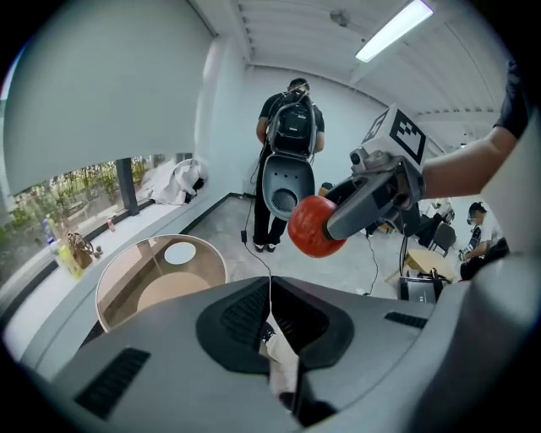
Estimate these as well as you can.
### Is the point at <217, 180> less than 100 centimetres from the camera? Return a boolean.
False

### Range to the point at <340, 147> in cm? Roughly is fine. Don't use digits.
Two hundred fifty-five centimetres.

### please estimate depth for the point at <359, 218>
Answer in cm. Roughly is fine. Don't use digits.
Eleven centimetres.

### Compute the depth of the point at <328, 122> in camera coordinates. Answer in cm. Roughly is fine. Don't use digits.
Two hundred thirty-four centimetres.

### From the camera, how far is the point at <276, 253> in cm? Roughly is fine. Don't use digits.
One hundred fifty centimetres.

